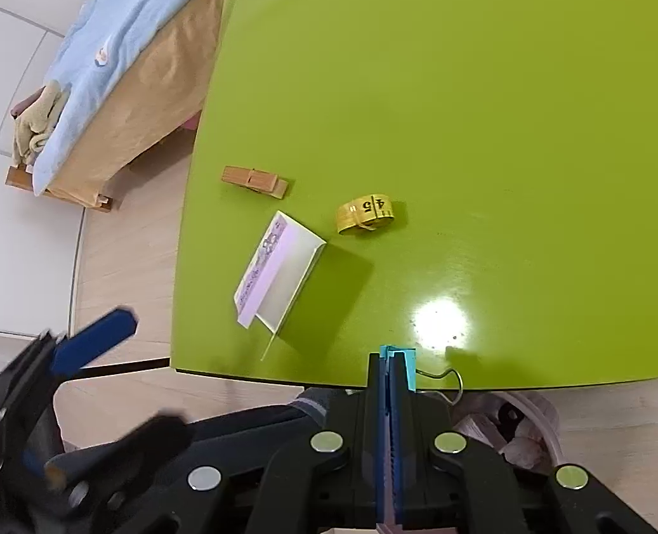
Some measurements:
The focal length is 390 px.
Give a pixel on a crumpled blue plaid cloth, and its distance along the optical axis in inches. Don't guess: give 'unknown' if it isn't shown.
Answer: unknown
Could you check if pixel x=580, y=47 is closer to the camera than 10 in?
Answer: Yes.
Pixel x=526, y=50 and pixel x=349, y=260: distance?
Answer: 5.8 in.
